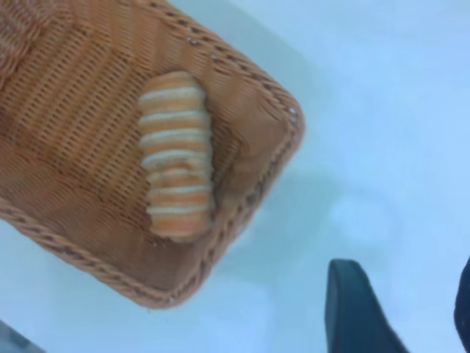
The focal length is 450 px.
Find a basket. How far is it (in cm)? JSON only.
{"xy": [78, 59], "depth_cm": 43.1}
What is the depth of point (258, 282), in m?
0.436
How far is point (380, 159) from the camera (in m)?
0.442
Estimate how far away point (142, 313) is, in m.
0.433
